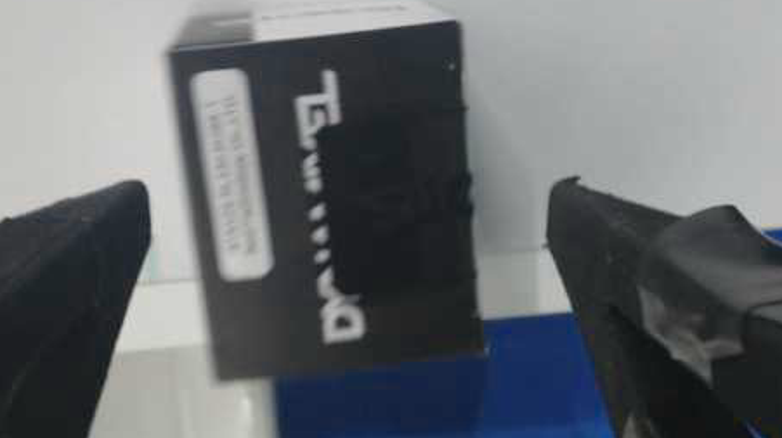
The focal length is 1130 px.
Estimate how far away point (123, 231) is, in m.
0.147
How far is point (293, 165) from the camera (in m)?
0.189
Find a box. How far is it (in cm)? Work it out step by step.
Position in the image: (319, 111)
Edges: (191, 200), (469, 176)
Apparent size = √((469 − 191)² + (200 − 176)²) = 279 px
Real size ≈ 4.7 cm
Depth = focal length × real size / apparent size = 1130 × 4.7 / 279 = 19.0 cm
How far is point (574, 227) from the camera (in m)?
0.148
